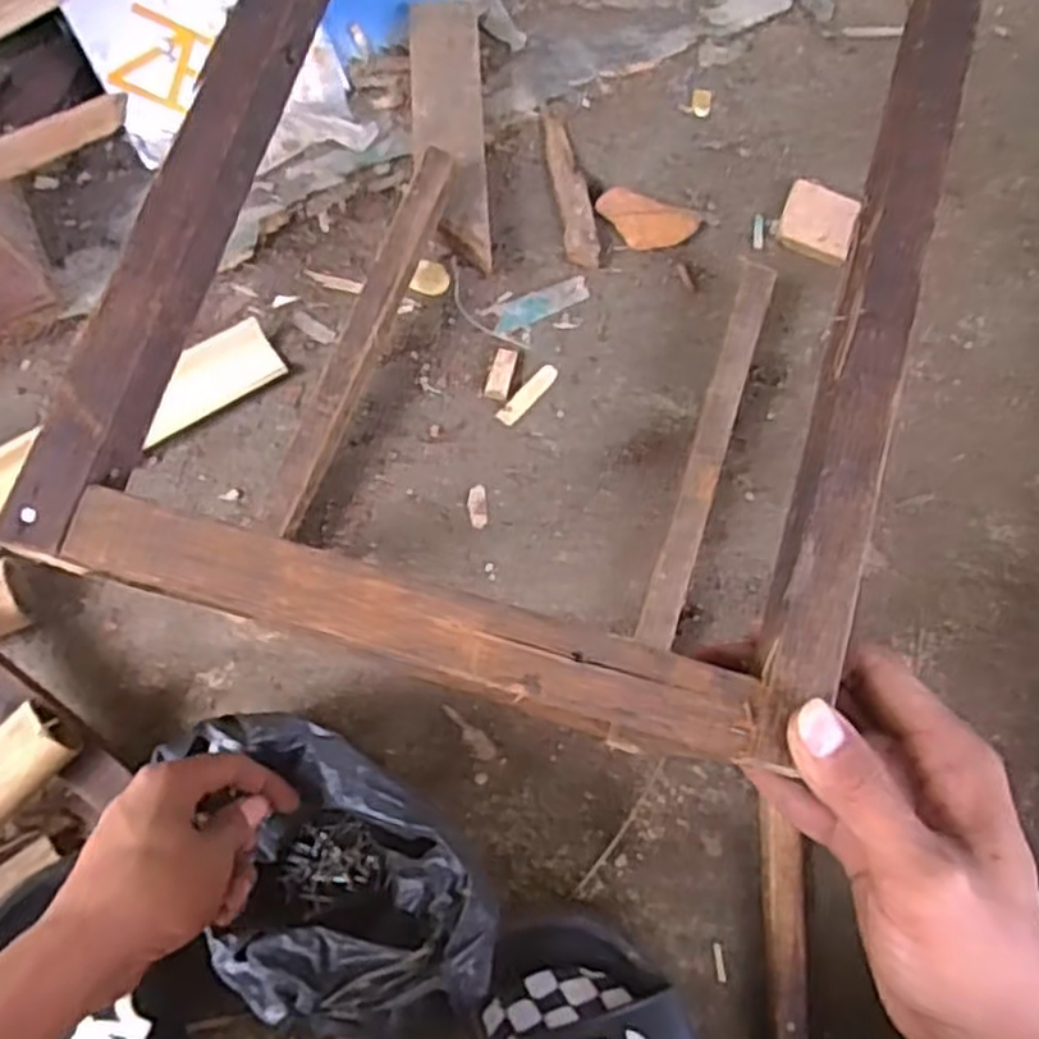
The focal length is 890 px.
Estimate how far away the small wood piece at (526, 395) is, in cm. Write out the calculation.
Edges: (555, 367), (501, 423)
Physical size ≈ 5.8 cm
Apparent size = √((555 - 501)² + (423 - 367)²) = 78 px
Depth = focal length × physical size / apparent size = 890 × 5.8 / 78 = 66.2 cm
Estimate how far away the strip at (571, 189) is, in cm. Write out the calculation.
Edges: (552, 113), (586, 269)
Physical size ≈ 12.8 cm
Apparent size = √((586 - 552)² + (269 - 113)²) = 160 px
Depth = focal length × physical size / apparent size = 890 × 12.8 / 160 = 71.2 cm
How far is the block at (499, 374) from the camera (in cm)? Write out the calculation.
Edges: (510, 348), (493, 401)
Physical size ≈ 4.1 cm
Apparent size = √((510 - 493)² + (401 - 348)²) = 56 px
Depth = focal length × physical size / apparent size = 890 × 4.1 / 56 = 65.2 cm
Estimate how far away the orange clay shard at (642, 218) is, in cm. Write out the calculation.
Edges: (596, 200), (696, 233)
Physical size ≈ 8.4 cm
Apparent size = √((696 - 596)² + (233 - 200)²) = 105 px
Depth = focal length × physical size / apparent size = 890 × 8.4 / 105 = 71.2 cm
